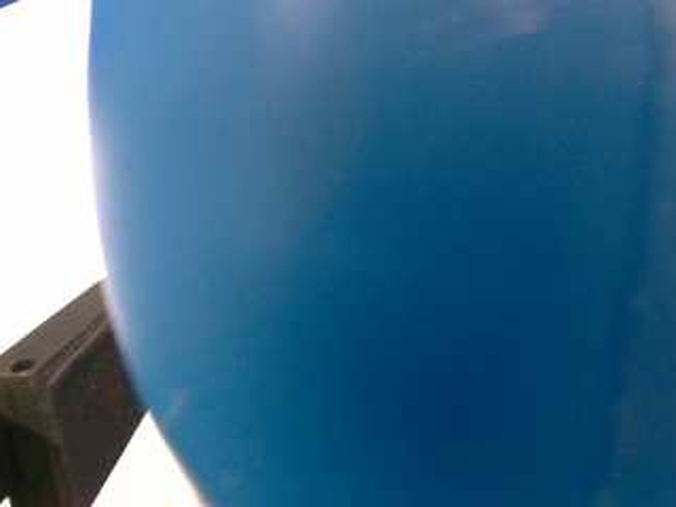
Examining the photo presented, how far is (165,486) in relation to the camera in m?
0.15

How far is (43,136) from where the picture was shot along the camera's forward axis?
25.6 cm

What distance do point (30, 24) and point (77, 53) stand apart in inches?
2.43

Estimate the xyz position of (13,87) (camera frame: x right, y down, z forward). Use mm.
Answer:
(-200, -102, 282)

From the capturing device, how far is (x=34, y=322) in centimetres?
18.6

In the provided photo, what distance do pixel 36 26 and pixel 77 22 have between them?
27 mm

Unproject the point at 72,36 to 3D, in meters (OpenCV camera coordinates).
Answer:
(-0.186, -0.152, 0.322)

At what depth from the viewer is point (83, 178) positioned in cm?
23.5

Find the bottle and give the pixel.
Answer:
[423, 254]

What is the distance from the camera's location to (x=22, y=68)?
0.969ft

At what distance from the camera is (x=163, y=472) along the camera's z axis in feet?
0.50

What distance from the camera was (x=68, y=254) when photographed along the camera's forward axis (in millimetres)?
206

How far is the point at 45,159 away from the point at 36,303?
0.09 metres

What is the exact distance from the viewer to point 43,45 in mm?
314
